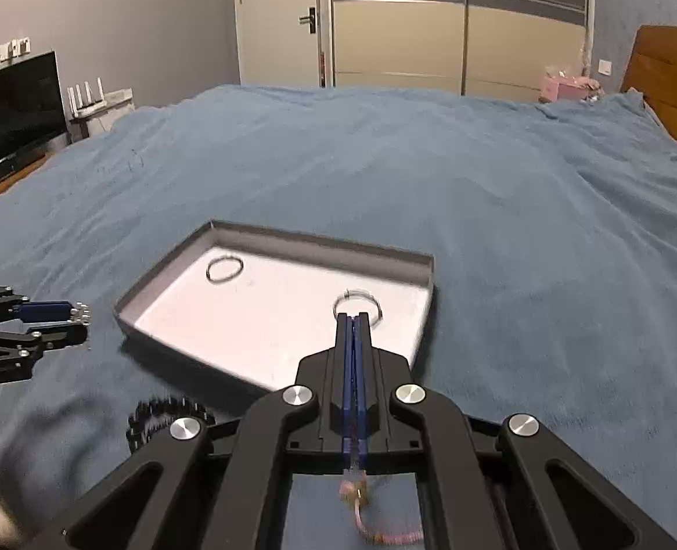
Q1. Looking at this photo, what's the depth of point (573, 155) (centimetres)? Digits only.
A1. 69.2

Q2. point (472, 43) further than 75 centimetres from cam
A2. yes

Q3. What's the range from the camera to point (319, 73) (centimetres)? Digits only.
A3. 270.5

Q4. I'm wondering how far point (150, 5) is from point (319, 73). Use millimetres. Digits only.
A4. 1549

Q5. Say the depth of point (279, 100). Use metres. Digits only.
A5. 1.212

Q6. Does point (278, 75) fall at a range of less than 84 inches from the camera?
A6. no

